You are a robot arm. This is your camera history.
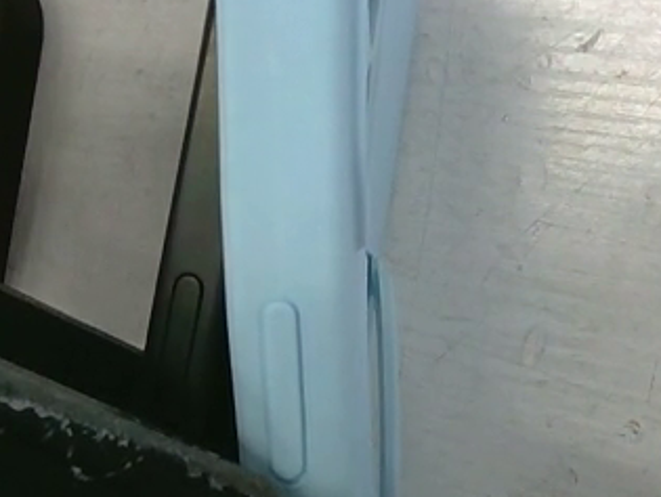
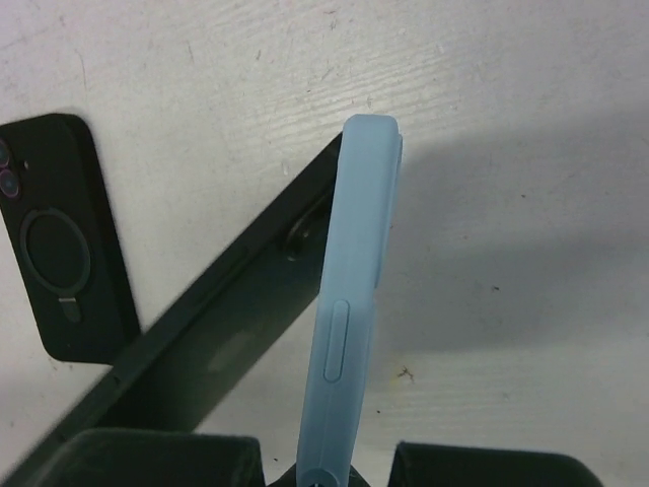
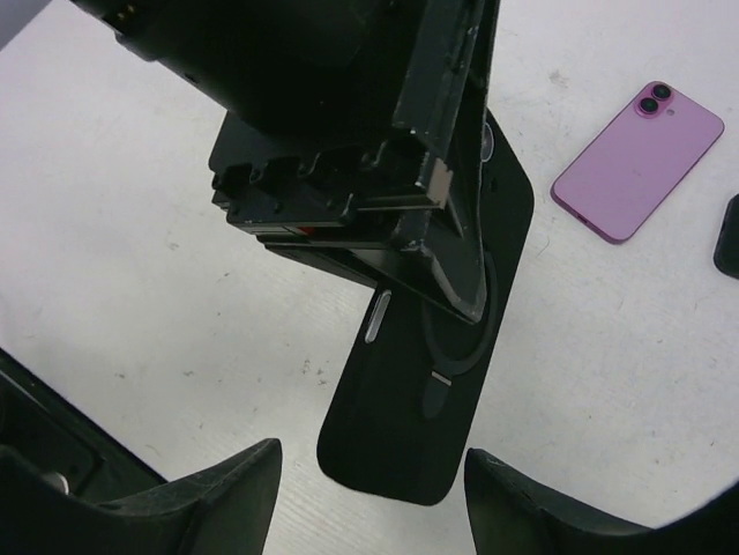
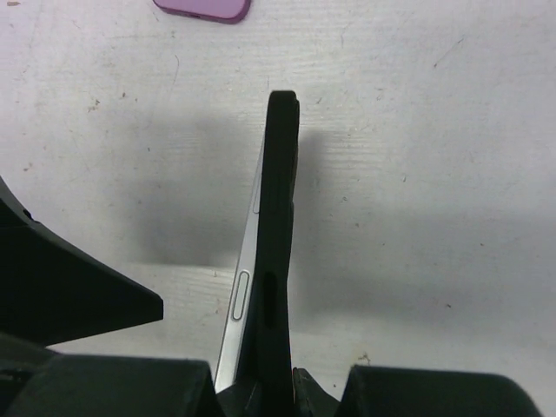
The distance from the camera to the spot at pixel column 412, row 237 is 0.21 metres.
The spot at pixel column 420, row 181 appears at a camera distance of 0.20 metres.
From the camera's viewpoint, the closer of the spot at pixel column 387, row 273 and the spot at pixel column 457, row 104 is the spot at pixel column 457, row 104.
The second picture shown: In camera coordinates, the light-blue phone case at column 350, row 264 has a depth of 0.08 metres.
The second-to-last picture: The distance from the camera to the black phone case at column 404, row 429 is 0.17 metres.
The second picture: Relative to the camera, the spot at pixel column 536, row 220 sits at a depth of 0.16 metres.
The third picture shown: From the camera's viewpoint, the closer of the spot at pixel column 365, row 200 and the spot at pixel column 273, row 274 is the spot at pixel column 365, row 200.
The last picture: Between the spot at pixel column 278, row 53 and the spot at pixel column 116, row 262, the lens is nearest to the spot at pixel column 278, row 53.
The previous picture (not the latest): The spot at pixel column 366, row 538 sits 0.30 metres from the camera.
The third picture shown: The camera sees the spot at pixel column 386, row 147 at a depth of 0.10 metres.
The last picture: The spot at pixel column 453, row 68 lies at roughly 0.18 metres from the camera.
